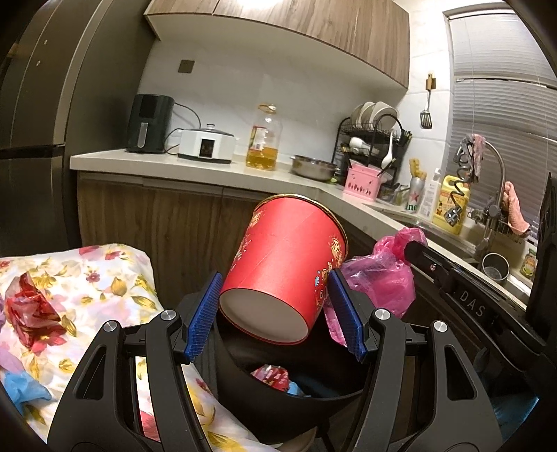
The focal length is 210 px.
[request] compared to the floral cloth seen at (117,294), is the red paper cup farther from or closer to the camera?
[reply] Closer.
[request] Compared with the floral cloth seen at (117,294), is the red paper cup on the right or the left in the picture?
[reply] Right.
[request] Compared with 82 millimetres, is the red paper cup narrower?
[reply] Yes.
